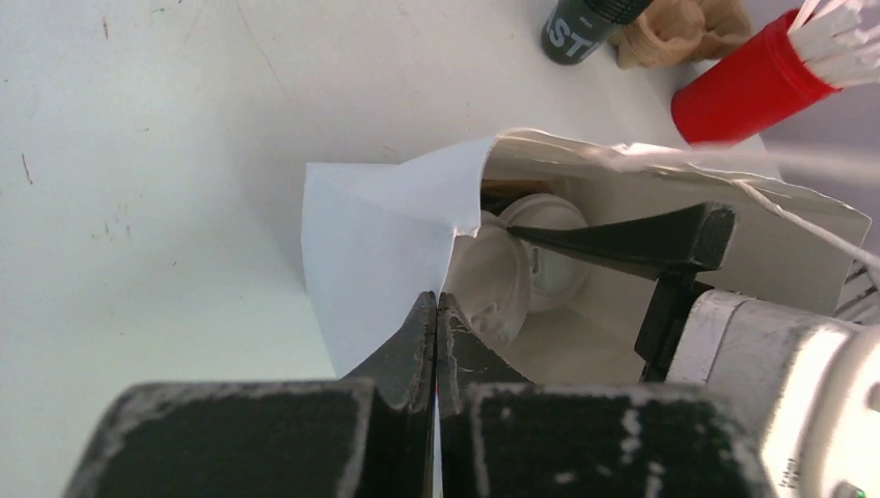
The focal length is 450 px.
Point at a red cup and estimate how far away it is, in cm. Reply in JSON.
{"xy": [759, 87], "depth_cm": 50.6}
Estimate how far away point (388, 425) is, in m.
0.043
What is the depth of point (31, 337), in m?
0.303
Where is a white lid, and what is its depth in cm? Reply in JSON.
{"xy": [542, 210], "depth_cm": 26.3}
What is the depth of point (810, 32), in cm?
45.2
